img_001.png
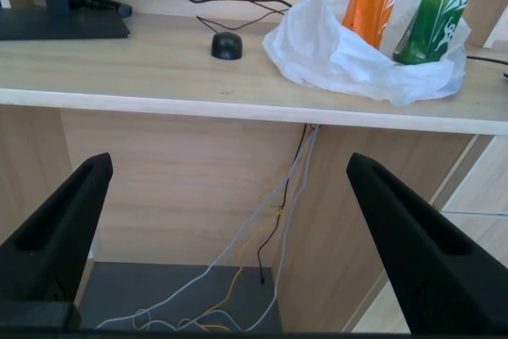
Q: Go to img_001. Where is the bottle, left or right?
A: right
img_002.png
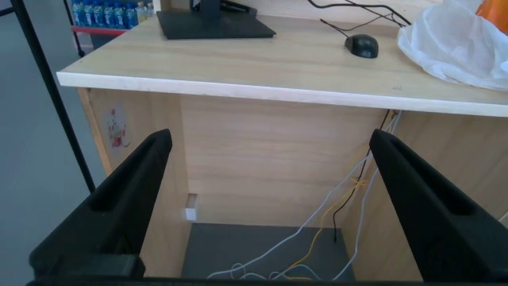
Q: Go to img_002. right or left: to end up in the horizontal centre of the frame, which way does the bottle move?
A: right
